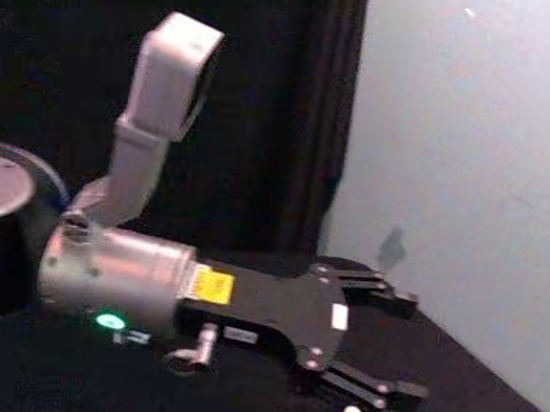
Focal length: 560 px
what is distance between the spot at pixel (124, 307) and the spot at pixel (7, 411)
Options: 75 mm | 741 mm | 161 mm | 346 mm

161 mm

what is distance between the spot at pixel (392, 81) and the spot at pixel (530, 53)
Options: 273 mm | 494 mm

273 mm

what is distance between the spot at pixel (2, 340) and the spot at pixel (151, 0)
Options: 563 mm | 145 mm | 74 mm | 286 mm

563 mm

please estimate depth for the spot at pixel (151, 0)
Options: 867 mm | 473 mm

867 mm

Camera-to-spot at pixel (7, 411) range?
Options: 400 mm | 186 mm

400 mm

